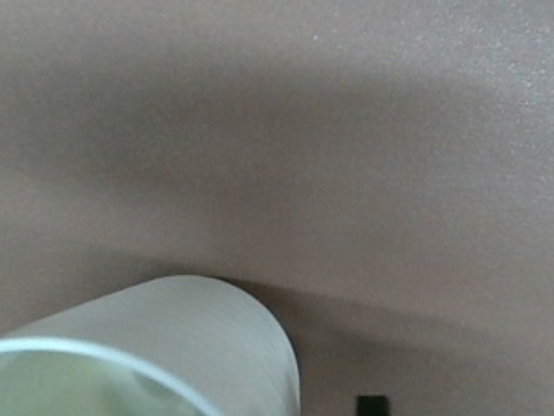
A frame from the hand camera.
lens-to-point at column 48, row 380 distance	18.1 centimetres
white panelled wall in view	no
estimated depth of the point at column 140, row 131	18.5 centimetres
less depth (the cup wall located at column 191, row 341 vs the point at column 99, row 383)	the cup wall located at column 191, row 341
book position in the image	book not visible
